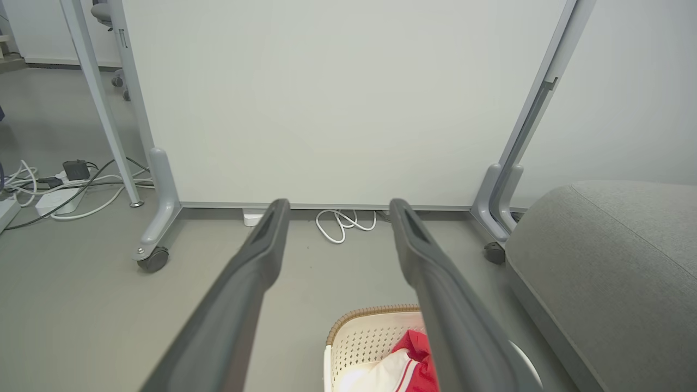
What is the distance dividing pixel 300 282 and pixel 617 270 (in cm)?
60.2

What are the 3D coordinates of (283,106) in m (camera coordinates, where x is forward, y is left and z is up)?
(0.636, 0.155, 0.194)

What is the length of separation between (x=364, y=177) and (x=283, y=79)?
1.097 ft

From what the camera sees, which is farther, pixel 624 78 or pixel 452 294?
pixel 624 78

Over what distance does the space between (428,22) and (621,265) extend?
573 mm

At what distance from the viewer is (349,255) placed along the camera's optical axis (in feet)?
2.45

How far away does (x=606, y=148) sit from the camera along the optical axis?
31.73 inches

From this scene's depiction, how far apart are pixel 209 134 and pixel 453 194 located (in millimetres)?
719

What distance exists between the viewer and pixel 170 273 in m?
0.63

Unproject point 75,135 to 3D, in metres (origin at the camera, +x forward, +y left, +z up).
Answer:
(1.162, 1.254, 0.240)

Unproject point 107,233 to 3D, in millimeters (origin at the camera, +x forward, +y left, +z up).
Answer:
(714, 672, -126)

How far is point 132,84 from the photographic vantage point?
0.57 metres

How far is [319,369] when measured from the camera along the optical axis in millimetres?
492

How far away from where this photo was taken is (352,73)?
24.13 inches

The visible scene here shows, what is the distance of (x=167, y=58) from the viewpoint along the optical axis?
1.807ft

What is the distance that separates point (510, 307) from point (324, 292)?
1.526 feet

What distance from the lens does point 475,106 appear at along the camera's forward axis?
0.69 meters

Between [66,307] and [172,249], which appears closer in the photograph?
[66,307]

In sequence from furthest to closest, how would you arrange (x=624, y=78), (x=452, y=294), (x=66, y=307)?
(x=624, y=78) > (x=66, y=307) > (x=452, y=294)

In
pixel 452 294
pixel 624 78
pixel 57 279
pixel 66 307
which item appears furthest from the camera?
pixel 624 78

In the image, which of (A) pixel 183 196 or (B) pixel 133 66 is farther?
(A) pixel 183 196

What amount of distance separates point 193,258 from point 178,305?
137 millimetres

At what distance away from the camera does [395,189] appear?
0.81 metres
